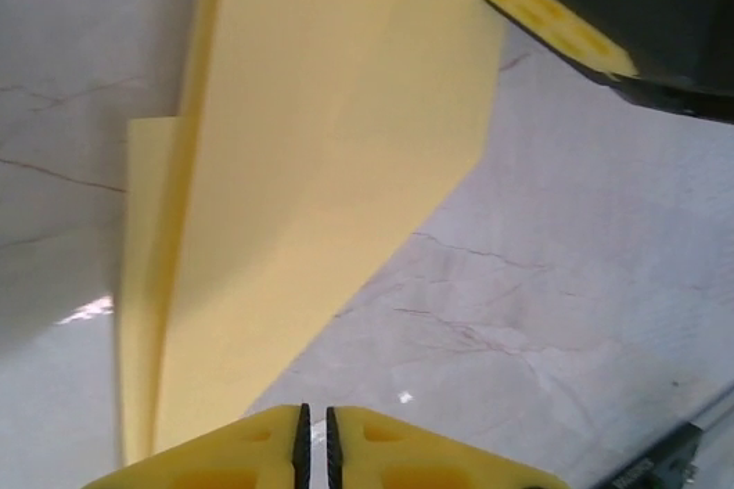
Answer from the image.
> For a student exercise: find the displacement, in the gripper frame, from the fingertips to the yellow paper at pixel 341,79. Reply in plain English.
About 0.6 centimetres right, 4.8 centimetres up and 6.1 centimetres forward.
